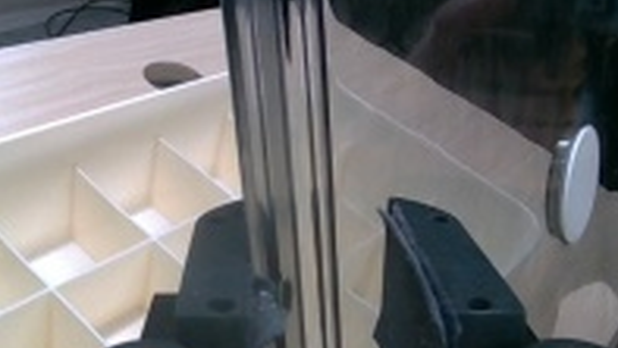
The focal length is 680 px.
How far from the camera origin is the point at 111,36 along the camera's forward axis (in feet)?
1.856

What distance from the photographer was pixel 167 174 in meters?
0.386

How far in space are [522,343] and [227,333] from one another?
3.4 cm

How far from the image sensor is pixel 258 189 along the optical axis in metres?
0.084

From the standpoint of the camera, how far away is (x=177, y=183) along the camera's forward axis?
0.383 meters

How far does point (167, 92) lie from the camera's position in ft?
1.222

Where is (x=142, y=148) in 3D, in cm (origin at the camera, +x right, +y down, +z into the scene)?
(-9.3, -1.4, 37.6)

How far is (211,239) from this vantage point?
9.7 cm

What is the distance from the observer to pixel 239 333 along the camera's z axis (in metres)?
0.076

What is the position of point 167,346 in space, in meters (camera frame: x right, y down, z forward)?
(-0.016, 0.019, 0.073)

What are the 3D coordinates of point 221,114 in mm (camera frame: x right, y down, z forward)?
(-55, -36, 423)

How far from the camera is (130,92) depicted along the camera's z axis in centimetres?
50.8

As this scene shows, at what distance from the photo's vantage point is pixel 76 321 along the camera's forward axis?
0.888 feet
